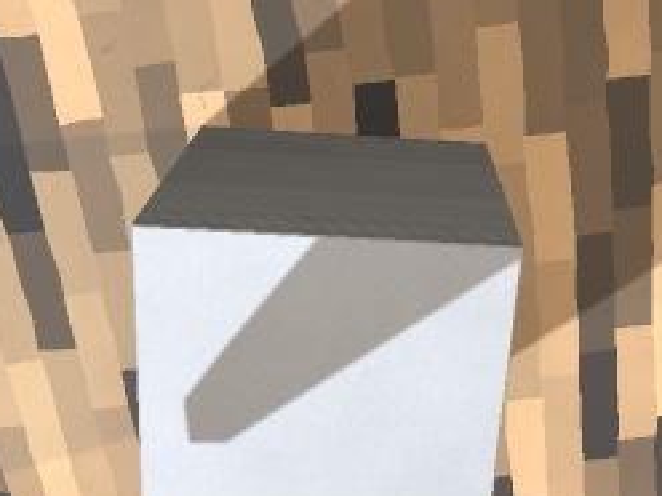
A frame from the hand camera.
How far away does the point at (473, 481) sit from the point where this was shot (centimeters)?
15.4
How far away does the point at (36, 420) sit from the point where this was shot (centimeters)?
22.1
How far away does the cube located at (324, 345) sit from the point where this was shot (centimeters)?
14.6
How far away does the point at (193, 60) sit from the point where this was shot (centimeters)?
18.8
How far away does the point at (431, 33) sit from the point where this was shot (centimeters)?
18.4
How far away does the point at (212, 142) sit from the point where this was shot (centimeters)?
18.2
